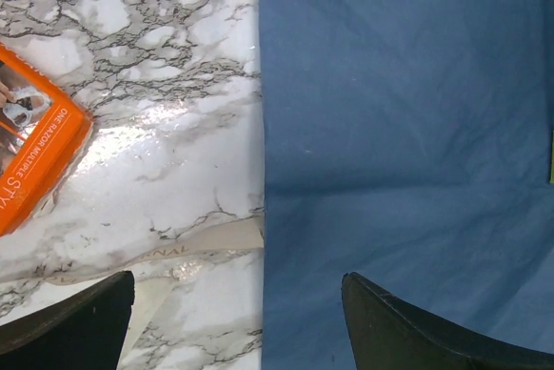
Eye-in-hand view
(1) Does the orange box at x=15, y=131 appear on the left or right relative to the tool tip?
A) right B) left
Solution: B)
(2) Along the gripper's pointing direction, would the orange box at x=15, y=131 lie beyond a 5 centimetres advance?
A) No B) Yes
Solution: B)
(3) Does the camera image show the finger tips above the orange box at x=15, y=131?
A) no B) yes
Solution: A)
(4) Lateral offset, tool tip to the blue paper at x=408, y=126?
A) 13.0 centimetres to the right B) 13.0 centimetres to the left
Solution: A)
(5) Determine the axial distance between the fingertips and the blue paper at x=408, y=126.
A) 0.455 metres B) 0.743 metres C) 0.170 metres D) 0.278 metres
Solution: C)
